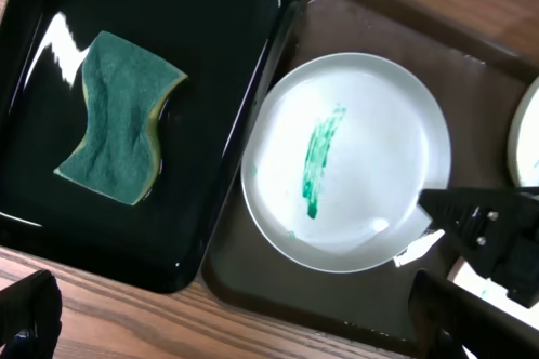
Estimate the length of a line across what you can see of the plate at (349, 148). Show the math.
True size ≈ 18.5 cm
Opposite edges: (300, 263), (392, 62)
Apparent size = √((392 − 300)² + (263 − 62)²) = 221 px
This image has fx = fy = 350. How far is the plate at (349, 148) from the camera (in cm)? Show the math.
Depth = focal length × true size ÷ apparent size = 350 × 18.5 ÷ 221 = 29.3 cm
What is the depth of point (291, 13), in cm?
26.6
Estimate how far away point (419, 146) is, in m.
0.313
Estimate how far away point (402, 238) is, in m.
0.313
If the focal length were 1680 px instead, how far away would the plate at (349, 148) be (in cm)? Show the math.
Depth = focal length × true size ÷ apparent size = 1680 × 18.5 ÷ 221 = 140.6 cm
